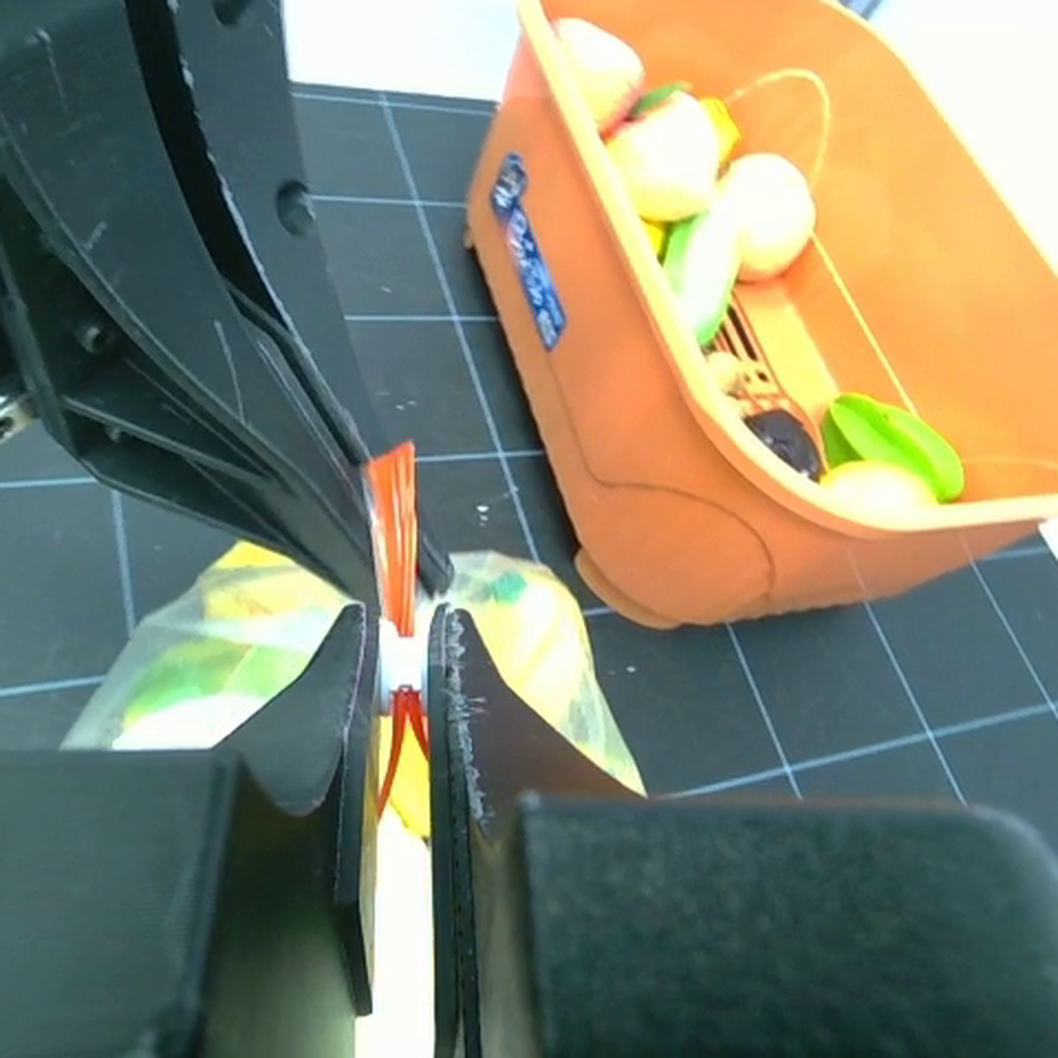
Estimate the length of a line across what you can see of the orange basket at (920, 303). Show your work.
Actual size ~ 28.9 cm
Edges: (517, 359), (1000, 200)
Apparent size = sqrt((1000 - 517)**2 + (359 - 200)**2) = 508 px
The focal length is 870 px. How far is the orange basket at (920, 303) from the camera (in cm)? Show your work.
Depth = focal length * actual size / apparent size = 870 * 28.9 / 508 = 49.5 cm
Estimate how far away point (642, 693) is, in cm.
45.9
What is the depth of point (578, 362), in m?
0.438
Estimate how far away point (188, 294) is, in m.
0.135
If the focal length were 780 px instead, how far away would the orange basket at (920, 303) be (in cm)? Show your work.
Depth = focal length * actual size / apparent size = 780 * 28.9 / 508 = 44.4 cm
